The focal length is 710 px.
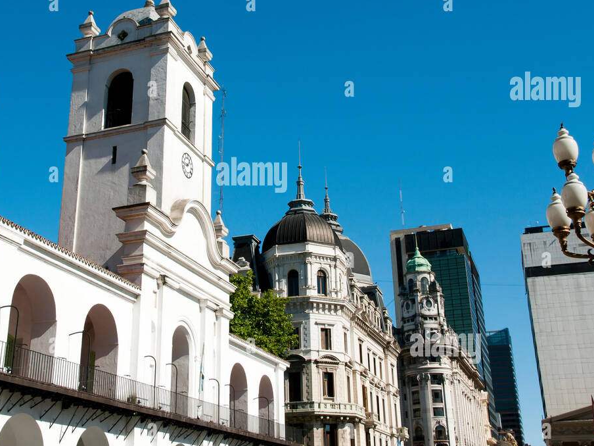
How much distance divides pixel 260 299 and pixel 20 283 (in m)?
27.9

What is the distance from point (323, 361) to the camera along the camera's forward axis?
183 ft

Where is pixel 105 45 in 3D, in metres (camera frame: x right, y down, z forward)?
(-9.47, -8.77, 34.55)

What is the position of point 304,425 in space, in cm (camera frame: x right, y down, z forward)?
(54, 1528, 5443)

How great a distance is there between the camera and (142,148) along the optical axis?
107 ft

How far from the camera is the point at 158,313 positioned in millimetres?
28871

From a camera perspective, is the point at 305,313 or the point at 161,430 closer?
the point at 161,430

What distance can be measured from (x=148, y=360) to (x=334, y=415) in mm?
29907

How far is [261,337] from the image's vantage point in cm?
4942

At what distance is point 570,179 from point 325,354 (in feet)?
139

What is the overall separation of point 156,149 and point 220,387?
11.5 meters

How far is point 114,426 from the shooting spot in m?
24.9

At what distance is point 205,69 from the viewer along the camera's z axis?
3783cm

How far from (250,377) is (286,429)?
26.9 ft

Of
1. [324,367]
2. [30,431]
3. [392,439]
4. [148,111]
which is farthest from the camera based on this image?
[392,439]

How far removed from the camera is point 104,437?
80.5ft

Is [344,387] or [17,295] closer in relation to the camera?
[17,295]

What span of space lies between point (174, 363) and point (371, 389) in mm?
37404

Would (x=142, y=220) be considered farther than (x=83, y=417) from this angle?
Yes

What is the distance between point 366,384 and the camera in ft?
210

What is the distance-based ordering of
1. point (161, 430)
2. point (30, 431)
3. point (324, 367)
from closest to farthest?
1. point (30, 431)
2. point (161, 430)
3. point (324, 367)

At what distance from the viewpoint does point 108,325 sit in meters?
26.1

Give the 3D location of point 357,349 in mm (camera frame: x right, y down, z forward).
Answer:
(5141, 10892, 62168)
